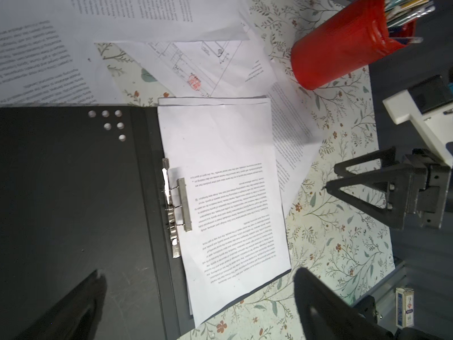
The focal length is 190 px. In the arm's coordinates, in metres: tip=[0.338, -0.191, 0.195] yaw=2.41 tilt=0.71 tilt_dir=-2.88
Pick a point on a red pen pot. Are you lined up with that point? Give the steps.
Red pen pot: pixel (351, 40)
Where the gripper would land, going straight down: (141, 225)
Offset right in the image ≈ 0.308 m
Offset up in the image ≈ 0.271 m
Image right, in the arm's axes = (cos(yaw), sin(yaw)) = (cos(2.41), sin(2.41)) = (-0.744, 0.668)
Image up, in the arm's axes = (-sin(yaw), cos(yaw)) = (-0.668, -0.744)
Move = offset right × image right + offset up × image up = 0.308 × (-0.744, 0.668) + 0.271 × (-0.668, -0.744) = (-0.410, 0.004) m
New position = tip + move = (0.338, -0.191) + (-0.410, 0.004) = (-0.072, -0.187) m
Distance to move = √((-0.410)² + 0.004²) = 0.410 m
Lined up (within 0.02 m)? 0.410 ≥ 0.02, so no
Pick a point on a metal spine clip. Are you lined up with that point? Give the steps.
Metal spine clip: pixel (181, 186)
Where the gripper would land, going straight down: (141, 225)
Offset right in the image ≈ 0.051 m
Offset up in the image ≈ 0.048 m
Image right, in the arm's axes = (cos(yaw), sin(yaw)) = (cos(2.41), sin(2.41)) = (-0.744, 0.668)
Image up, in the arm's axes = (-sin(yaw), cos(yaw)) = (-0.668, -0.744)
Move = offset right × image right + offset up × image up = 0.051 × (-0.744, 0.668) + 0.048 × (-0.668, -0.744) = (-0.070, -0.002) m
New position = tip + move = (0.338, -0.191) + (-0.070, -0.002) = (0.268, -0.193) m
Distance to move = √((-0.070)² + (-0.002)²) = 0.070 m
Lined up (within 0.02 m)? 0.070 ≥ 0.02, so no
